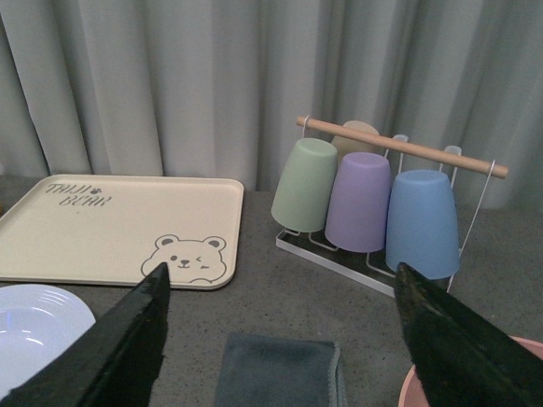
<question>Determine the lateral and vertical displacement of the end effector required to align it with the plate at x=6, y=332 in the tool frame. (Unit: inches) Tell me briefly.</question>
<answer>Shift 10.8 inches to the left and 10.8 inches down.</answer>
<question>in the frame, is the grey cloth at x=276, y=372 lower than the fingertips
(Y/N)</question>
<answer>Y.</answer>
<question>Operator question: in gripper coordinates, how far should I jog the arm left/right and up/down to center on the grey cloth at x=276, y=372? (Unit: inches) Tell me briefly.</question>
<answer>It's 0.9 inches to the right and 10.7 inches down.</answer>
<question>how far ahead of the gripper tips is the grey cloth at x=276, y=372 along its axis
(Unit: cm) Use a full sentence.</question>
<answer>Along the tool axis, the grey cloth at x=276, y=372 sits beyond the tool tip by 14.9 centimetres.</answer>
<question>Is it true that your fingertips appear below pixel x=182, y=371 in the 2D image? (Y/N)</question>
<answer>N.</answer>
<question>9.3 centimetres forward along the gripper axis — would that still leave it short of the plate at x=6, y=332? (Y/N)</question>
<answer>Y</answer>
